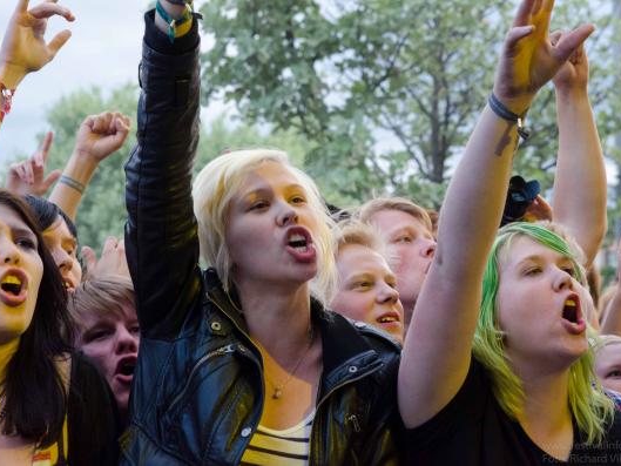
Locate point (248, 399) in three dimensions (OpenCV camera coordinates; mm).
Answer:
(-149, 400, 2628)

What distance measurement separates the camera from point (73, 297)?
11.5 ft

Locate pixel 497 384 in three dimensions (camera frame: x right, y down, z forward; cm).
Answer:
(48, 39, 281)

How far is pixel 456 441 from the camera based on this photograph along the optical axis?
2.61 m

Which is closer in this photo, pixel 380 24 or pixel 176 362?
pixel 176 362

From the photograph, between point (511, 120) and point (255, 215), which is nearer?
point (511, 120)

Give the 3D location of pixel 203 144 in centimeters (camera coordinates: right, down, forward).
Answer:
(-230, -190, 2361)

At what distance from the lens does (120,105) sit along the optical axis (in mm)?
24420

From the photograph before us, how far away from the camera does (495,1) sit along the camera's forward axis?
8.70 m

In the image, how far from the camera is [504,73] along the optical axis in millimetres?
2355

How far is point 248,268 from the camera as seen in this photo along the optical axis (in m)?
2.89

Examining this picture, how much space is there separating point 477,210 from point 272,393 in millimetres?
717

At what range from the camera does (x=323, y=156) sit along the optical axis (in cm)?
799

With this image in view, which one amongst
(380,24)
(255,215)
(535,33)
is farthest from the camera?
(380,24)

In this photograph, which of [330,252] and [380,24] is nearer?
[330,252]

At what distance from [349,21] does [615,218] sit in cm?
302

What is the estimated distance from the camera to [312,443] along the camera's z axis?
257cm

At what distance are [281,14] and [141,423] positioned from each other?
566 cm

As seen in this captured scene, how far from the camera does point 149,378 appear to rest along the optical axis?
268 cm

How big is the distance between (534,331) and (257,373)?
727 millimetres

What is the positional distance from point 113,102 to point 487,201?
75.2 feet

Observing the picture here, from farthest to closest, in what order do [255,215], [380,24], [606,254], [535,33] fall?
[606,254]
[380,24]
[255,215]
[535,33]

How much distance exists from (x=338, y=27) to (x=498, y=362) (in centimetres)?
565
